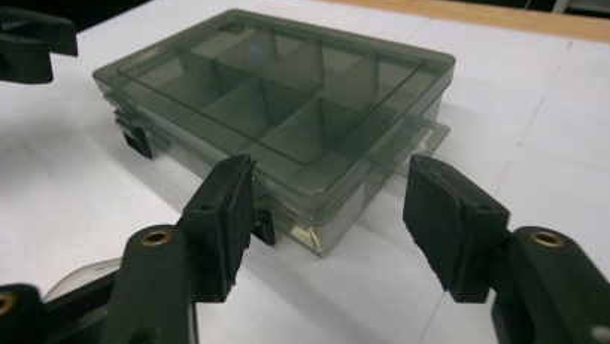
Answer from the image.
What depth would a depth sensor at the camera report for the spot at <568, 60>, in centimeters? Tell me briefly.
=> Somewhere near 24.6 centimetres.
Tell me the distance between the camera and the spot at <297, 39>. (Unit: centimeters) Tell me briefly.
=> 24.6 centimetres from the camera.
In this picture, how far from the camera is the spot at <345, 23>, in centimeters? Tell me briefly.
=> It's 34.2 centimetres away.
